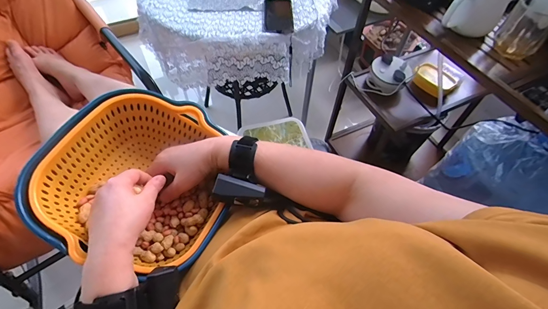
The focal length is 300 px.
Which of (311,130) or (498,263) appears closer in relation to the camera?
(498,263)

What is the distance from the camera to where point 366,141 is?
1.38m

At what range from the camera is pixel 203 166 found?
0.42 meters

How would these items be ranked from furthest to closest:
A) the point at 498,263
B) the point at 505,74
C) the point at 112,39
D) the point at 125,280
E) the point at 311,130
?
the point at 311,130 > the point at 112,39 > the point at 505,74 > the point at 125,280 > the point at 498,263

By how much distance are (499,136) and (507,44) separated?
243 millimetres

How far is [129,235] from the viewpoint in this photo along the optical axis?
0.34m

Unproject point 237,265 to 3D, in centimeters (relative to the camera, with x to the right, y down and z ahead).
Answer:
(-3.5, 10.8, 29.2)

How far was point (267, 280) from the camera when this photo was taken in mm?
257

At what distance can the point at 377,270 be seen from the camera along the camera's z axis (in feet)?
0.72

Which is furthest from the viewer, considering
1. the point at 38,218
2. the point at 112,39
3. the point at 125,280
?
the point at 112,39

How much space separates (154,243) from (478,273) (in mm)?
382

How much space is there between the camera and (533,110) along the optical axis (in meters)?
0.51

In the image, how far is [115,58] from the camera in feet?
3.17

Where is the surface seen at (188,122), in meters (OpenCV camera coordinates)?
(-0.139, -0.053, 0.490)

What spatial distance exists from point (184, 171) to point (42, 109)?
1.965 ft

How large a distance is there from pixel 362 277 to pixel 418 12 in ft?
2.21

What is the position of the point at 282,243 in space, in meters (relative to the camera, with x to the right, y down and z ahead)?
(0.008, 0.085, 0.288)

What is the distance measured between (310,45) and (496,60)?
444 millimetres

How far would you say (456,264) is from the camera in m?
0.20

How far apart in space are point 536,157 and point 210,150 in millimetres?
748

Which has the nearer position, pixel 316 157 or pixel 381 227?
pixel 381 227

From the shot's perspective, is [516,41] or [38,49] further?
[38,49]

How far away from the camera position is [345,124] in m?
1.42
